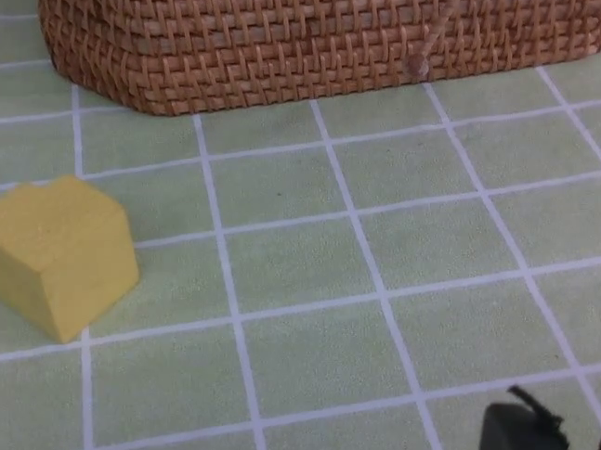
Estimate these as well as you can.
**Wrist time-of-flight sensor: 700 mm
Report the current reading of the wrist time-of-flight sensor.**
700 mm

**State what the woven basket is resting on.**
The basket is on a green surface with pale grid lines.

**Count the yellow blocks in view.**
One

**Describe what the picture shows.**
A yellow block and a brown woven basket sit on a green surface with a pale grid pattern, with a dark object partly visible at the bottom right.

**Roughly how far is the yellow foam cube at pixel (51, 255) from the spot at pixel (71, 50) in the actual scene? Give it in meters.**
0.131

